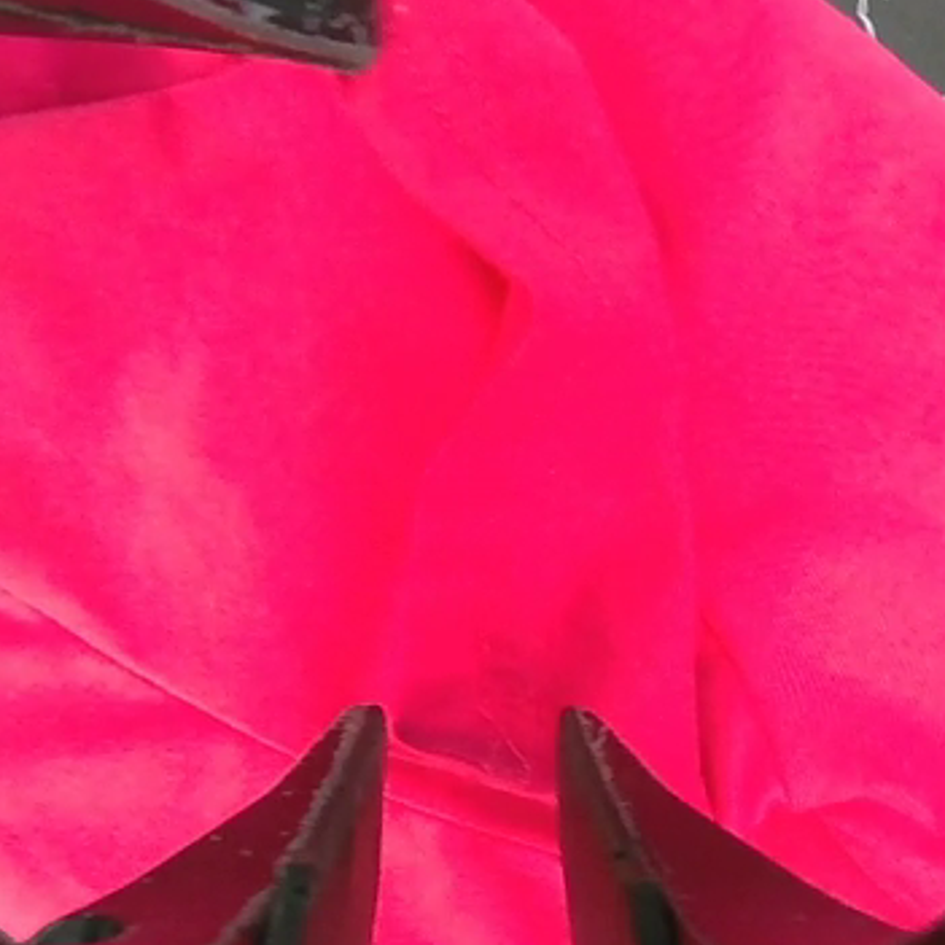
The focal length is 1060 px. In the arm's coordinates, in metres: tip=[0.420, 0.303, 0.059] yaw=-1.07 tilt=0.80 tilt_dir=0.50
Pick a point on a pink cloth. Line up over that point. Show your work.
Pink cloth: at (615, 356)
Where the gripper would land: (469, 707)
Error right in the image ≈ 0.024 m
Error up in the image ≈ 0.056 m
Image right, in the arm's axes = (cos(yaw), sin(yaw)) = (cos(-1.07), sin(-1.07)) = (0.480, -0.877)
Image up, in the arm's axes = (-sin(yaw), cos(yaw)) = (0.877, 0.480)
Move = error right × image right + error up × image up = 0.024 × (0.480, -0.877) + 0.056 × (0.877, 0.480) = (0.061, 0.006) m
Target = tip + move = (0.420, 0.303) + (0.061, 0.006) = (0.481, 0.309) m
Distance to move = √(0.061² + 0.006²) = 0.061 m
Already lined up (within 0.02 m)? 0.061 ≥ 0.02, so no
